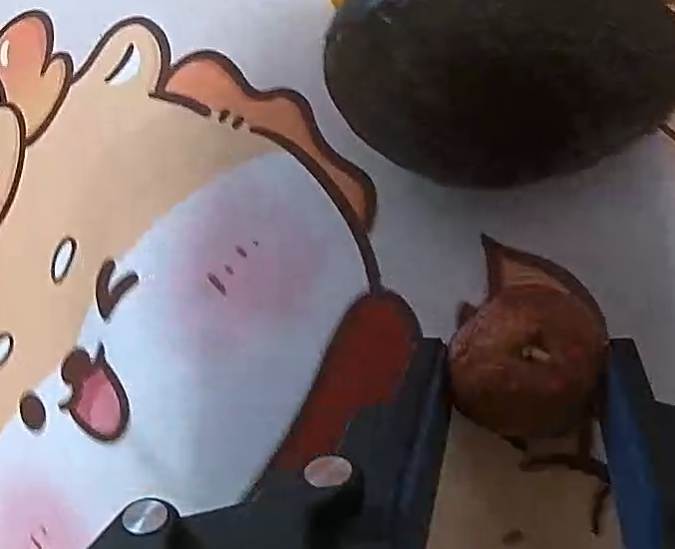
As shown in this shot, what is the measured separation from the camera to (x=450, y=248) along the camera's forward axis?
0.457 feet

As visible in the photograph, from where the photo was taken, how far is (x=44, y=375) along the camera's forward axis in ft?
0.48

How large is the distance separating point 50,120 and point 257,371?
0.321 ft

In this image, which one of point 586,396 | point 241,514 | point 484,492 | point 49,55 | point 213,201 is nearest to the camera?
point 241,514

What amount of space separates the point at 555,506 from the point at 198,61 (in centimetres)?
14.5

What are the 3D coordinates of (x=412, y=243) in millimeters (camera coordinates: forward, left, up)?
(141, -17, 7)

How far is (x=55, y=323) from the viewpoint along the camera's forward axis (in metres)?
0.15

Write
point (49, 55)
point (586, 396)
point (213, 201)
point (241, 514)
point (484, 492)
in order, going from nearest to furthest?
point (241, 514) < point (586, 396) < point (484, 492) < point (213, 201) < point (49, 55)

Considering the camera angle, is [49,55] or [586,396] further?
[49,55]

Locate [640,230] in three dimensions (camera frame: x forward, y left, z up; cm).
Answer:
(13.3, -7.2, 1.0)

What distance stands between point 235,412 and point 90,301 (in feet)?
0.16

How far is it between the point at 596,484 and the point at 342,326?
0.219 feet

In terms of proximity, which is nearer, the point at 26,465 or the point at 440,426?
the point at 440,426

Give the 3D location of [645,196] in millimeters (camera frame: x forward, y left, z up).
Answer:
(135, -74, 19)

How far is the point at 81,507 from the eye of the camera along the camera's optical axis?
0.453 ft

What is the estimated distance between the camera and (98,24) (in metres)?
0.17

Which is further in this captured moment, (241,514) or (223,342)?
(223,342)

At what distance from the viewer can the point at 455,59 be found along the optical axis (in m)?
0.10

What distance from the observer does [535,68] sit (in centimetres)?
10.0

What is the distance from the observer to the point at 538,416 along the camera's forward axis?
0.10 meters

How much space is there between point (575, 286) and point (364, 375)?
0.05 m

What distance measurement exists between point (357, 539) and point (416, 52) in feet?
0.26

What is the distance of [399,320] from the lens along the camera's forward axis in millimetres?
137
